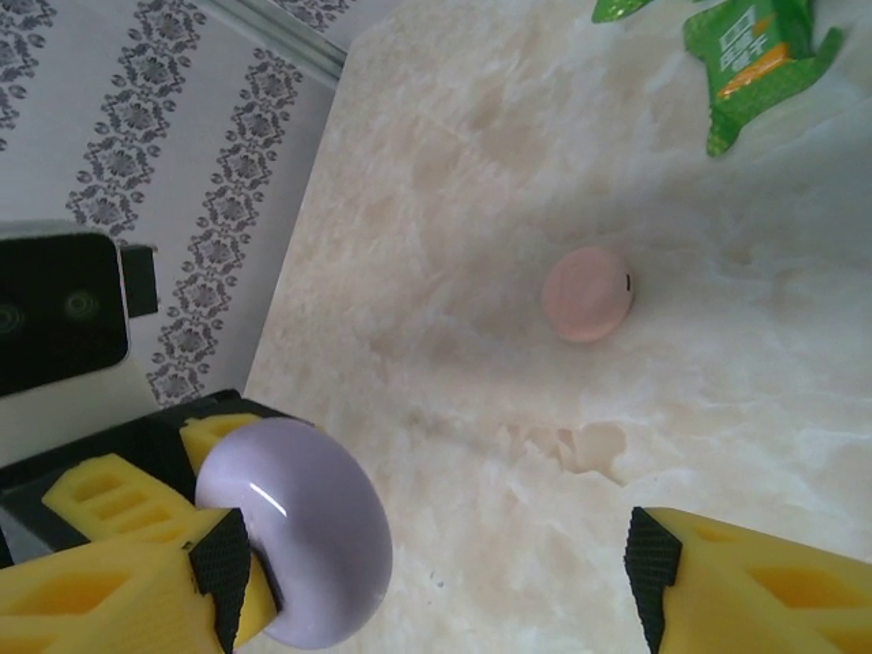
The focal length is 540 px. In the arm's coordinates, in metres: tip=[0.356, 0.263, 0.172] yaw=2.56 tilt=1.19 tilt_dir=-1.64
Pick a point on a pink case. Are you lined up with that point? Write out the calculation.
Pink case: pixel (587, 293)
Where the gripper would land if lowered straight down: (798, 572)
Error right in the picture ≈ -0.049 m
Error up in the picture ≈ 0.128 m
Picture right, in the arm's axes = (cos(yaw), sin(yaw)) = (cos(2.56), sin(2.56)) = (-0.836, 0.549)
Picture up, in the arm's axes = (-sin(yaw), cos(yaw)) = (-0.549, -0.836)
Move = error right × picture right + error up × picture up = -0.049 × (-0.836, 0.549) + 0.128 × (-0.549, -0.836) = (-0.029, -0.134) m
Target = tip + move = (0.356, 0.263) + (-0.029, -0.134) = (0.327, 0.129) m
Distance to move = √((-0.029)² + (-0.134)²) = 0.137 m
Lined up (within 0.02 m)? 0.137 ≥ 0.02, so no
